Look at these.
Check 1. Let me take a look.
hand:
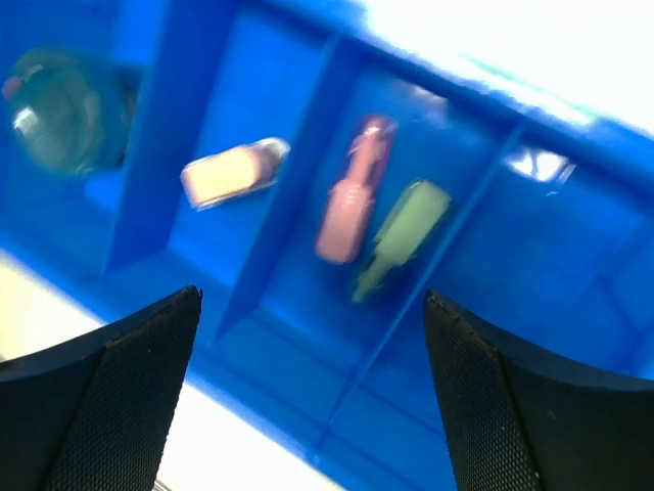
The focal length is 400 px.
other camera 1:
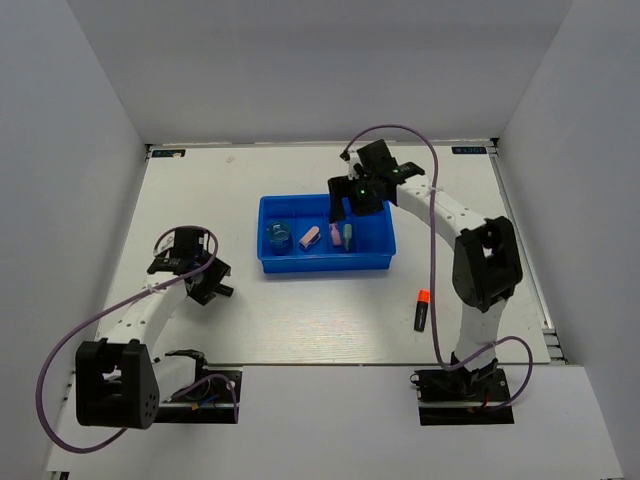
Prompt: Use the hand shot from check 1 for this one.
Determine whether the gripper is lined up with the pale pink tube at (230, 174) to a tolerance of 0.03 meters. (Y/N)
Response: N

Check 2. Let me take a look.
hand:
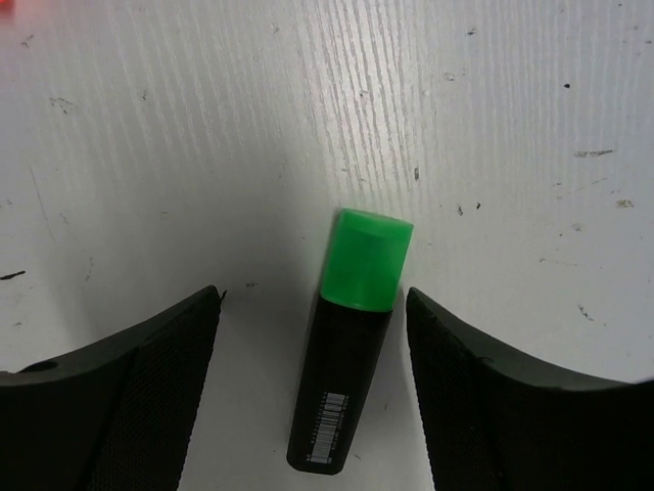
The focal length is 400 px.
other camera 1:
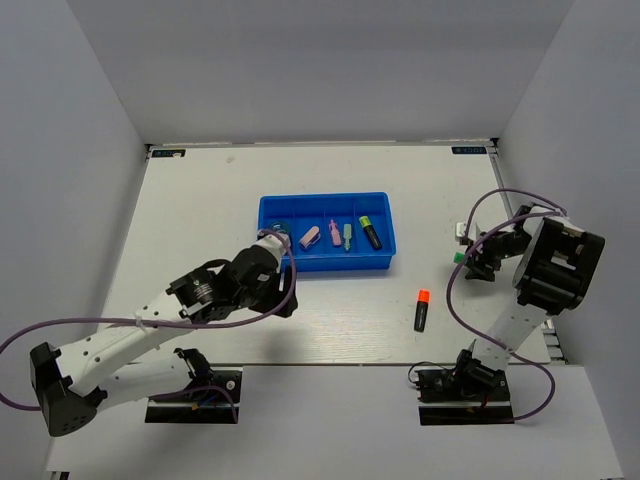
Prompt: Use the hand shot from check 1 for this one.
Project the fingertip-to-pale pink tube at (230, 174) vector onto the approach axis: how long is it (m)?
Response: 0.088 meters from the fingertips.

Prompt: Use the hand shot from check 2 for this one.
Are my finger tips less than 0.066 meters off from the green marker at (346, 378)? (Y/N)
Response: Y

